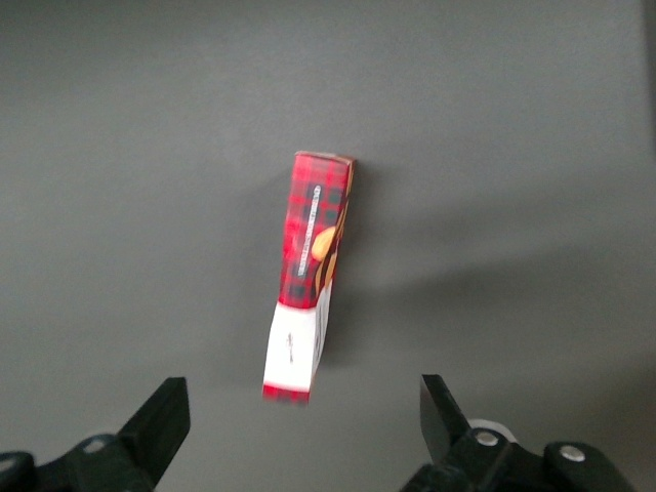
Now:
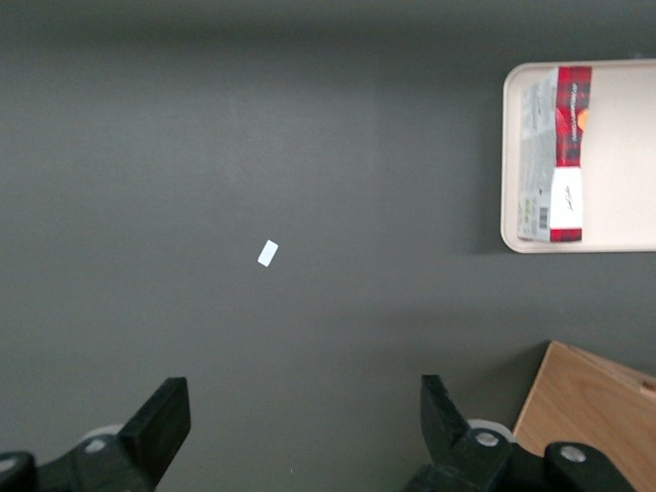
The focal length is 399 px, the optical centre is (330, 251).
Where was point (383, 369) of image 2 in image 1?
[516, 381]
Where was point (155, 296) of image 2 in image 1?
[180, 348]
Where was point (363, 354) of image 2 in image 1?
[482, 366]
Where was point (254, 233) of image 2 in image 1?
hidden
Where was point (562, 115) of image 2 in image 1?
out of view
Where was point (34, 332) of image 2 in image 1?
[48, 421]
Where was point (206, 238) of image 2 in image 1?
[224, 257]
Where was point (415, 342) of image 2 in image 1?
[557, 336]
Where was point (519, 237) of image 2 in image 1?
out of view
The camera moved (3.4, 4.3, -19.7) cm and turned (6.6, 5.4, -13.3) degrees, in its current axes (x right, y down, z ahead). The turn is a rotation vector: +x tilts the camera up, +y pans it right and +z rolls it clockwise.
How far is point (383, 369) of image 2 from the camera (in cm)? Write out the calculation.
Match in image 1: (516, 381)
Lens distortion: small
Corrected for the turn = (516, 381) rotated by (-6.6, -5.4, 13.3) degrees = (440, 464)
Disparity in y = 464 − 369 = 95 px
Pixels from centre = 464 − 251 = 213 px
Depth = (focal length × move down − pixels from centre × move ahead) / disparity = (399 × 4.3 − 213 × (-19.7)) / 95 = (1715.7 − (-4196.1)) / 95 = 5911.8 / 95 = 62.2 cm
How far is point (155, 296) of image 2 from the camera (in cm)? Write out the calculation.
Match in image 1: (180, 348)
Lens distortion: small
Corrected for the turn = (180, 348) rotated by (-6.6, -5.4, 13.3) degrees = (104, 358)
Disparity in y = 358 − 296 = 62 px
Pixels from centre = 358 − 251 = 107 px
Depth = (focal length × move down − pixels from centre × move ahead) / disparity = (399 × 4.3 − 107 × (-19.7)) / 62 = (1715.7 − (-2107.9)) / 62 = 3823.6 / 62 = 61.7 cm
